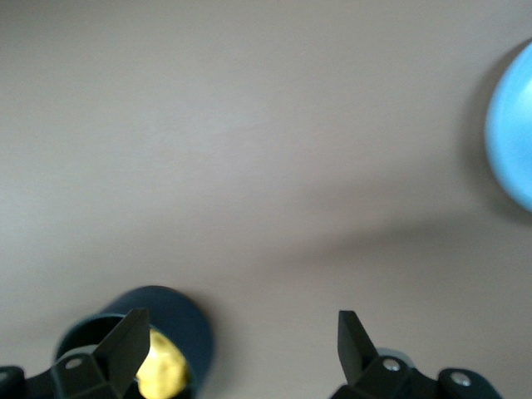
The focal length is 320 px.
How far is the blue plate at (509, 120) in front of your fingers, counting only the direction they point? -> 16.7 centimeters.
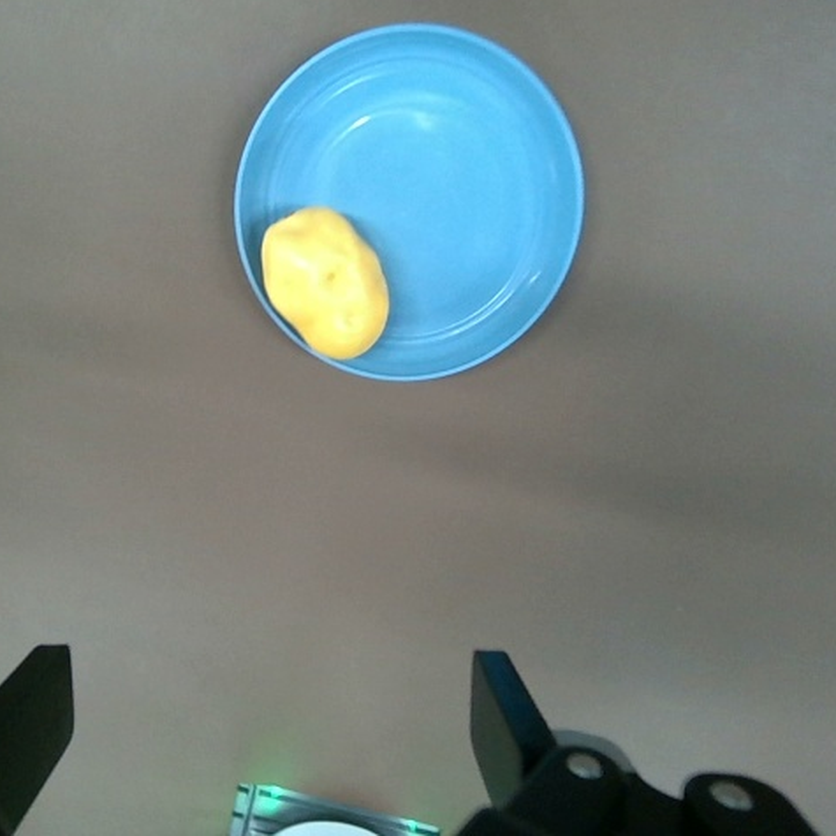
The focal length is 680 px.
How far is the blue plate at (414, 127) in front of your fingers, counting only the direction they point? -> 25.0 centimeters.
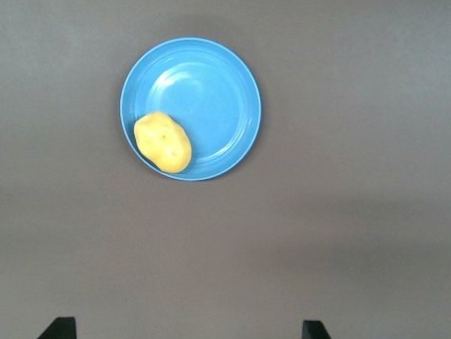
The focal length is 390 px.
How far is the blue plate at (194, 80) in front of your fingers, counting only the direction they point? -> 41.4 centimeters.
